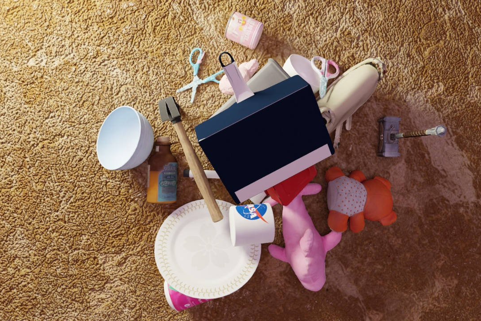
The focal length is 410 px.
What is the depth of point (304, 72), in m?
0.95
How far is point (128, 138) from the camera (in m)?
0.91
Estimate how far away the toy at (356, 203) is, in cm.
98.7
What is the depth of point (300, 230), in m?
0.90
